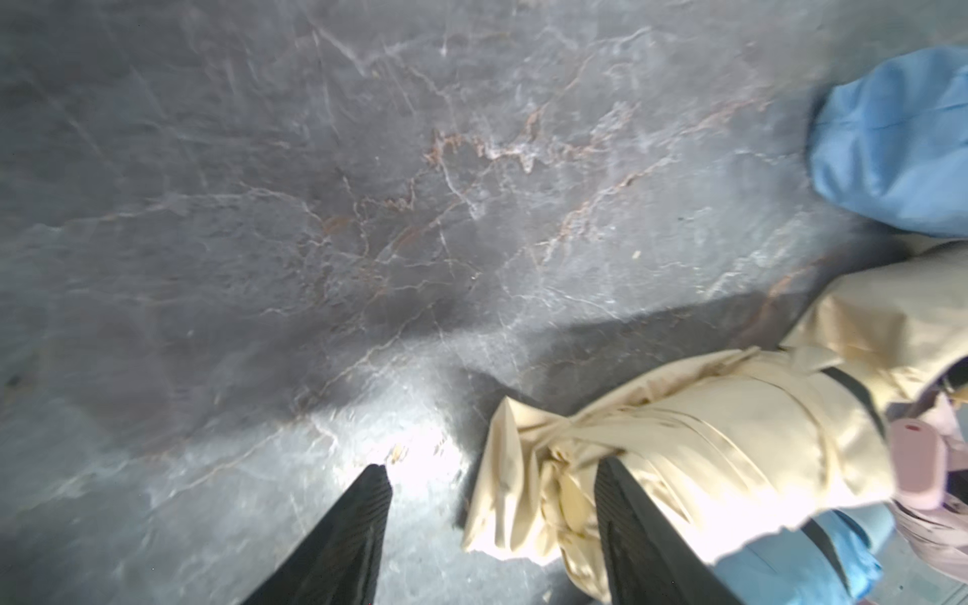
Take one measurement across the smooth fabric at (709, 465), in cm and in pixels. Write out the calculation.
Real span: about 17.2 cm
Edge pixels: (468, 518), (876, 429)
Span in pixels = sqrt((876 - 468)^2 + (518 - 429)^2) = 418 px
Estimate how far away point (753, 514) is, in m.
0.12
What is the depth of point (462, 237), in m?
0.12
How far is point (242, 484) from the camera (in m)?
0.10
